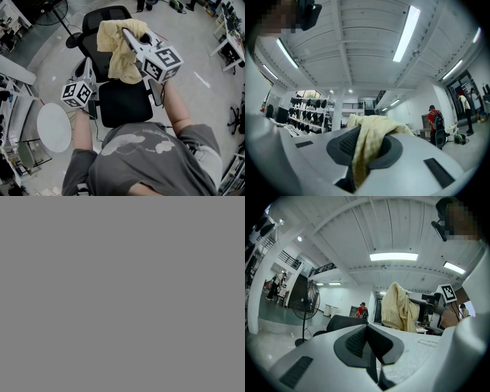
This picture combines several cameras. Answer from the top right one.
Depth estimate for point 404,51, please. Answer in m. 0.874
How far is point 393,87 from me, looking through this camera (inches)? 97.7
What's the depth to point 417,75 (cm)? 190.6
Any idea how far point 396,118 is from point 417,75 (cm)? 352.4
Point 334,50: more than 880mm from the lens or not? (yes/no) Yes.
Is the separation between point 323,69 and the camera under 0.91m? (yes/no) No.
